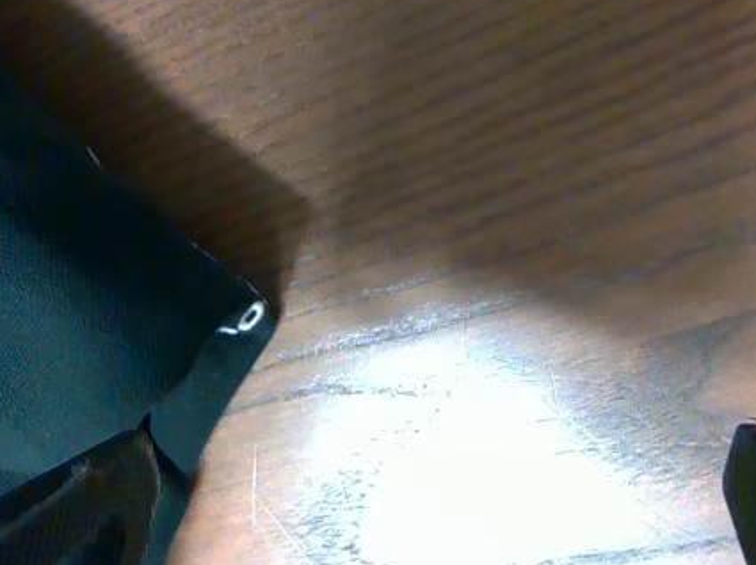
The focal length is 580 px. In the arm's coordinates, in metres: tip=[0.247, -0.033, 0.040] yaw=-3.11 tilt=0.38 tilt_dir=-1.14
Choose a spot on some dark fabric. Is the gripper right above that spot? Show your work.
Dark fabric: pixel (52, 304)
Where the gripper would land: (467, 386)
Offset right in the image ≈ -0.087 m
Offset up in the image ≈ 0.023 m
Image right, in the arm's axes = (cos(yaw), sin(yaw)) = (cos(-3.11), sin(-3.11)) = (-1.000, -0.032)
Image up, in the arm's axes = (-sin(yaw), cos(yaw)) = (0.032, -1.000)
Move = offset right · image right + offset up · image up = -0.087 · (-1.000, -0.032) + 0.023 · (0.032, -1.000) = (0.088, -0.020) m
Target = tip + move = (0.247, -0.033) + (0.088, -0.020) = (0.335, -0.053) m
Length of the move = √(0.088² + (-0.020)²) = 0.090 m
Lined up (within 0.02 m)? 0.090 ≥ 0.02, so no
